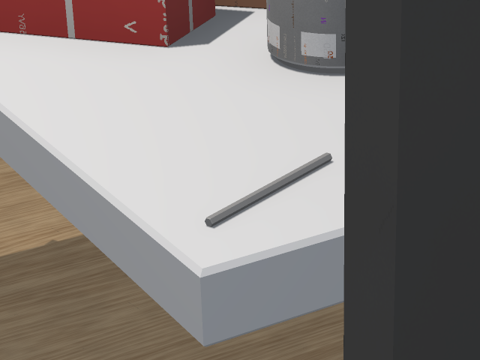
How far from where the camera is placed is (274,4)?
1.874ft

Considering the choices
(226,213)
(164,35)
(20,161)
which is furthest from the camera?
(164,35)

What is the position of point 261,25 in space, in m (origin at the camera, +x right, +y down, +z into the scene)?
(0.012, -0.087, 0.652)

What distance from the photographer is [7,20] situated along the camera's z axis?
2.130ft

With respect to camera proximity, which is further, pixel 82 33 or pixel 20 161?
pixel 82 33

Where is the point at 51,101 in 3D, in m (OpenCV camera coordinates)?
(-0.088, -0.036, 0.543)

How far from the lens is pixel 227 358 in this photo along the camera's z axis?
1544 mm

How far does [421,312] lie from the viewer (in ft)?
0.89

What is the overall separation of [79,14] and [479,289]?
1.301 ft

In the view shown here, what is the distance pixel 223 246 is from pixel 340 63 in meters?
0.19

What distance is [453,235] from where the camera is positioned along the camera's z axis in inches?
10.56

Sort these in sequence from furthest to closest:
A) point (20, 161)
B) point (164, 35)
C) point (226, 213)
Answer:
point (164, 35) > point (20, 161) > point (226, 213)

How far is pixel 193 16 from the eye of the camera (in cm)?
64.2

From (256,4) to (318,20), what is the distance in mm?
133

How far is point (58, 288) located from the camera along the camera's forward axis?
1.74 metres

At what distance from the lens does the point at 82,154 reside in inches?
18.95

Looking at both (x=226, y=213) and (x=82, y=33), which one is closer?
(x=226, y=213)

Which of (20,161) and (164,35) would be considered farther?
(164,35)

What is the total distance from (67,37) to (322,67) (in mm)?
155

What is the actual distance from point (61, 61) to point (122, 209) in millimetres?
190

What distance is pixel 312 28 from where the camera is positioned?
55.8 centimetres

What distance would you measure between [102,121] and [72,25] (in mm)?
135

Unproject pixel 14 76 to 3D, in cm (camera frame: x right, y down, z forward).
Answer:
(-11.2, -5.1, 57.9)
